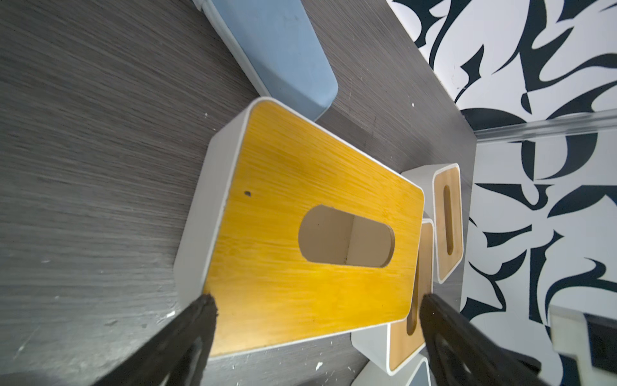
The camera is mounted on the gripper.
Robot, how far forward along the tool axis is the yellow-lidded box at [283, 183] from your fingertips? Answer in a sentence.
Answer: It's 0.05 m.
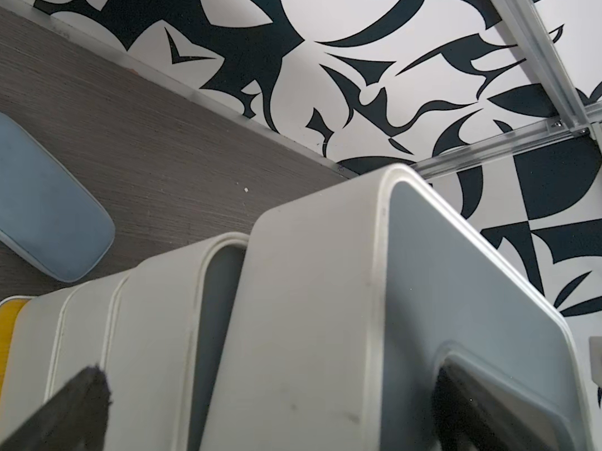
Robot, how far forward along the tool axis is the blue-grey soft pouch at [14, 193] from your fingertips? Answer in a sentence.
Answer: It's 0.24 m.
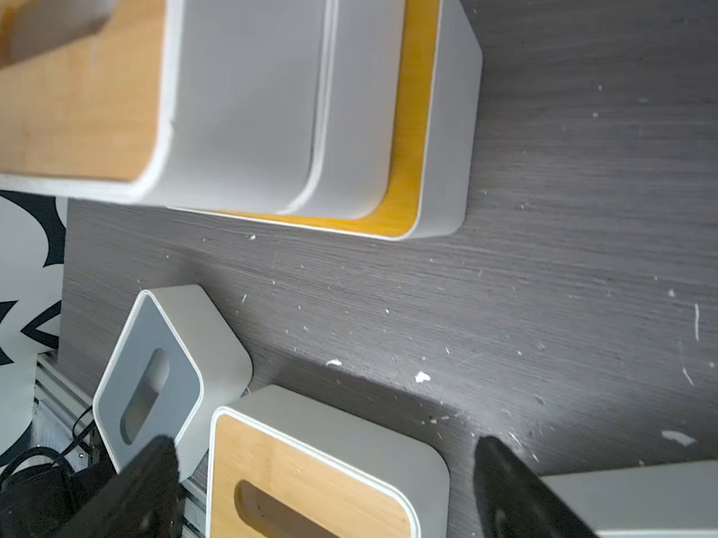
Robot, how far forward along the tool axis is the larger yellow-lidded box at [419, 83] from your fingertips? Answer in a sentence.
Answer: It's 0.13 m.
